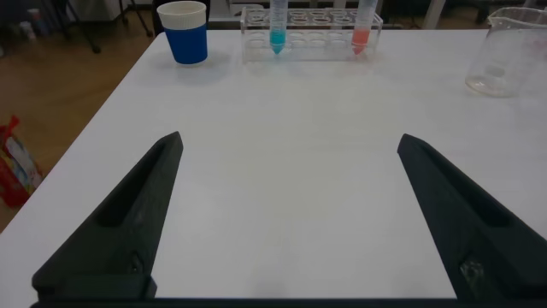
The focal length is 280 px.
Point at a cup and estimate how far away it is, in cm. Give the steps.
Location: (183, 18)
Edge pixels: (165, 34), (205, 33)
Span in pixels = sqrt((205 - 165)^2 + (34 - 33)^2) = 40 px
True span ≈ 6.4 cm
Distance from the camera = focal length * true span / span in pixels = 280 * 6.4 / 40 = 44.8 cm
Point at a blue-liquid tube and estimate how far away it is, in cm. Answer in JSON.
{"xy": [276, 22], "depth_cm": 46.3}
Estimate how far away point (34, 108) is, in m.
1.673
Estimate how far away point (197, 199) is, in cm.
27.8
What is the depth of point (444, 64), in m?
0.499
